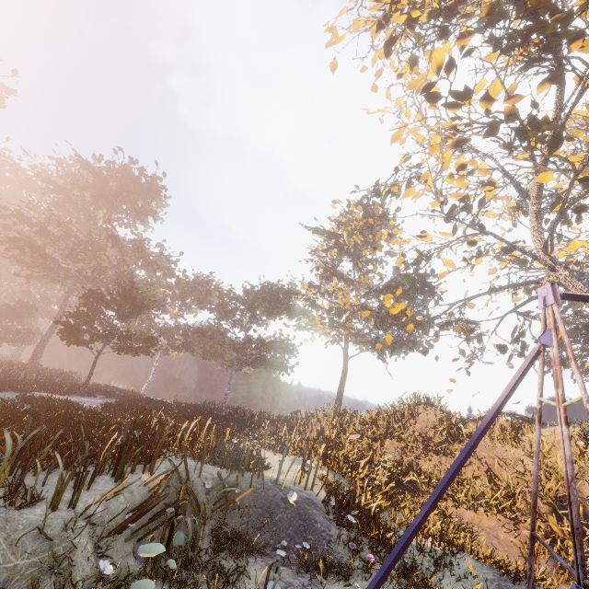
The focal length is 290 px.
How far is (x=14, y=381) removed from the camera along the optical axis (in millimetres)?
18891

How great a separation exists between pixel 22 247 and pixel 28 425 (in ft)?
96.0

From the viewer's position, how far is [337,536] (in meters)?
7.51

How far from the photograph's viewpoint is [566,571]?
8.83 m

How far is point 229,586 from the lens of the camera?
5484mm

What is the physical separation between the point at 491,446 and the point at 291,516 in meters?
12.4

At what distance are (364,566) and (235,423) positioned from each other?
45.5ft

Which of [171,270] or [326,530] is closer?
[326,530]

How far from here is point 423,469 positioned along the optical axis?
51.2 ft

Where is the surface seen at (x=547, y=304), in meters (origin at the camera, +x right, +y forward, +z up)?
(4.58, 5.34, -0.18)

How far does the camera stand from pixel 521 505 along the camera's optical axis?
11.7m

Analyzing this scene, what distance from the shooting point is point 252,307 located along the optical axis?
40094mm

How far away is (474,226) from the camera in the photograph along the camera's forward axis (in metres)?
16.4

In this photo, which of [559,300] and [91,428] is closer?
[559,300]

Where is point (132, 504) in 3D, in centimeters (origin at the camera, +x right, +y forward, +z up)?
(-348, 631, -451)

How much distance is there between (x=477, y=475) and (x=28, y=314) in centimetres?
4740

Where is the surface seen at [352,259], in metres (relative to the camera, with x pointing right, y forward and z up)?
(8.79, 44.31, 5.19)

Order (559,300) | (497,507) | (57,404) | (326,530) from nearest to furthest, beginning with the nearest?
(559,300)
(326,530)
(497,507)
(57,404)

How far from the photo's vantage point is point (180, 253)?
130ft

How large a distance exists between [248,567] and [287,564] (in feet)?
3.26

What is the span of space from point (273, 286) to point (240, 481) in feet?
118

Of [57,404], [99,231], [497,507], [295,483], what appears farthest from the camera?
[99,231]
